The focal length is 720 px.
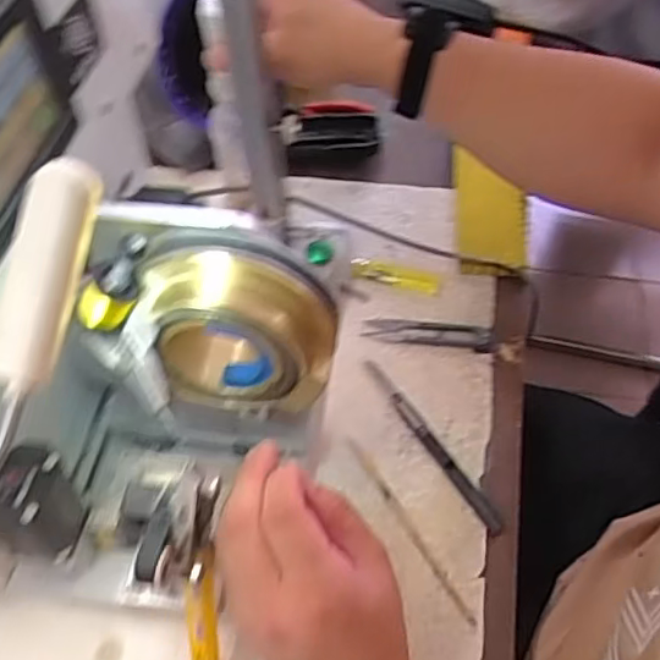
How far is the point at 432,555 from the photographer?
0.49m

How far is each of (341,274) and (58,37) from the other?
12.59 inches

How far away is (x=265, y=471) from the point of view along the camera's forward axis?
36.8 centimetres

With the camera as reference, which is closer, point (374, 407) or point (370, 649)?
point (370, 649)

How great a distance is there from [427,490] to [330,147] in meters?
0.38

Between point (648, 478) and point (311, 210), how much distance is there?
368 mm

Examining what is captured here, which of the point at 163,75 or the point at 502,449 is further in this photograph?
the point at 163,75

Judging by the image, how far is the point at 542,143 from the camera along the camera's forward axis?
51.7 cm

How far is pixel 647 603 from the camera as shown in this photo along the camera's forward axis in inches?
16.74

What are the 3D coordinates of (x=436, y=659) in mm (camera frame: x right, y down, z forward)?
(66, 202, 446)

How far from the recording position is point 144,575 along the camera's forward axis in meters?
0.36

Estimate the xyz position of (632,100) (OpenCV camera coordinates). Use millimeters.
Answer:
(205, -156, 485)

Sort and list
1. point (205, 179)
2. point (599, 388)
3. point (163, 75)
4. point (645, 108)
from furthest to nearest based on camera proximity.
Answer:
1. point (599, 388)
2. point (205, 179)
3. point (163, 75)
4. point (645, 108)

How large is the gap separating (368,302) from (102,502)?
273mm

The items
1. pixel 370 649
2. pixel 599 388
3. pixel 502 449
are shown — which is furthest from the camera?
pixel 599 388

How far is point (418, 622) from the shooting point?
460mm

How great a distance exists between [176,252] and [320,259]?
0.22m

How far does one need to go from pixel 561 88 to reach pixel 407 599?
0.36 m

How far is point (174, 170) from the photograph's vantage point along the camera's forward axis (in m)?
0.74

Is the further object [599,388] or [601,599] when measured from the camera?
[599,388]

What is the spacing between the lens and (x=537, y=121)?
515 millimetres

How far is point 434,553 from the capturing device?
48.8cm

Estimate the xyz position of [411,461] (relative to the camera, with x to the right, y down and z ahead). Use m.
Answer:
(0.060, 0.096, 0.531)
